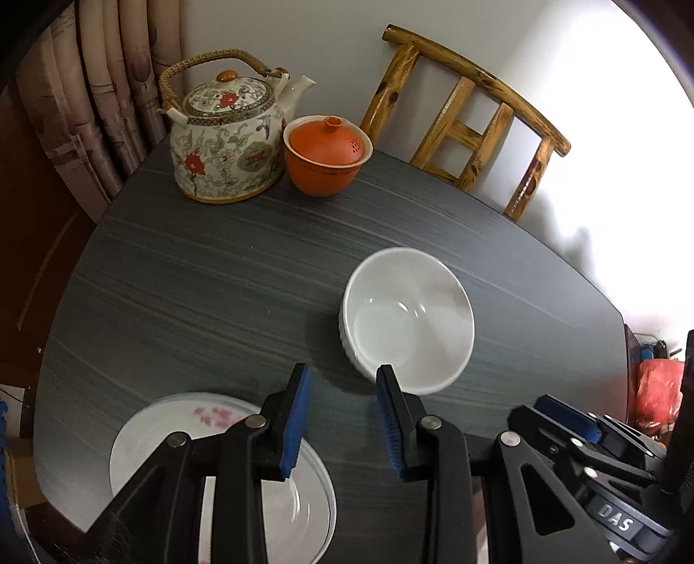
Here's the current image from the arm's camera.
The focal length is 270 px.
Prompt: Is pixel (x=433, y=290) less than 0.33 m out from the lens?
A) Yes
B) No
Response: A)

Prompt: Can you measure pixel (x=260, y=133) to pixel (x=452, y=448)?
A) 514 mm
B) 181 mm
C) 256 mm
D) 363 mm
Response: C)

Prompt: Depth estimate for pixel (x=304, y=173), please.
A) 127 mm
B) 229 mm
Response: B)

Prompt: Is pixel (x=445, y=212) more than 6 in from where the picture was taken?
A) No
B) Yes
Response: B)

